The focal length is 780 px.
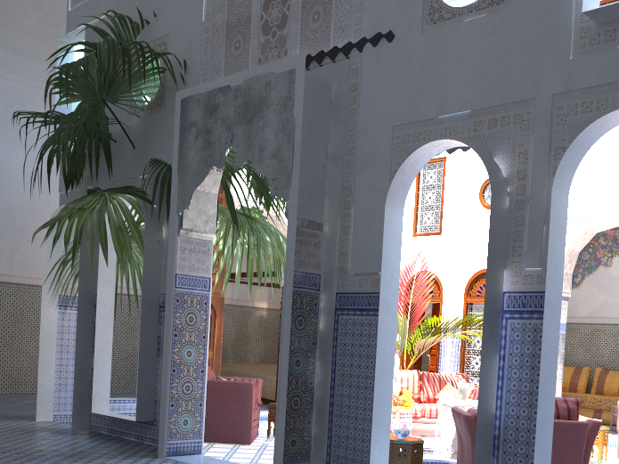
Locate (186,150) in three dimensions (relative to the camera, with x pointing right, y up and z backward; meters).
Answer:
(-0.78, 0.50, -5.21)

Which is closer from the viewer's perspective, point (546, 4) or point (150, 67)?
point (546, 4)

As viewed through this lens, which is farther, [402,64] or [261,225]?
[261,225]

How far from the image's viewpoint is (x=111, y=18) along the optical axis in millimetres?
6309

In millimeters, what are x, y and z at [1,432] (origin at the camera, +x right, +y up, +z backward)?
(-2332, -1510, -5890)

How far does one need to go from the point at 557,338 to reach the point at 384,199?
1311 millimetres

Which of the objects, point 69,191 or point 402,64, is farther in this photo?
point 69,191

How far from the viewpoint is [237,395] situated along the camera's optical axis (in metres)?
6.41

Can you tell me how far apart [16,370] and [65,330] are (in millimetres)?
2918

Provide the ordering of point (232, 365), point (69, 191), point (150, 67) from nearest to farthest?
1. point (150, 67)
2. point (69, 191)
3. point (232, 365)

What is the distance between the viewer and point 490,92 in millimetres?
3879

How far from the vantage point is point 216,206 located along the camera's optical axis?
17.7 ft

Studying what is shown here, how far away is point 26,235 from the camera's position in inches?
385

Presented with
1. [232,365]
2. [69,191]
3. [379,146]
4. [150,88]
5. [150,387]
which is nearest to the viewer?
[379,146]

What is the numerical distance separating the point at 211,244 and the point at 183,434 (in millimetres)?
1290

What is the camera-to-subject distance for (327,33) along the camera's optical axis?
482cm

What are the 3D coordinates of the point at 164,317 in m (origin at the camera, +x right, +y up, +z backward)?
(-1.05, -0.62, -5.72)

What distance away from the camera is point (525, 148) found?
3.69m

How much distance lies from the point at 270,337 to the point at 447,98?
28.1ft

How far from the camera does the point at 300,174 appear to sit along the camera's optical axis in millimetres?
4516

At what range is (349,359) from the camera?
14.1 feet

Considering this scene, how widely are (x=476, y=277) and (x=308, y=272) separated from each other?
5242 mm

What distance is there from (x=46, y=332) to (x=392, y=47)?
4.10 m
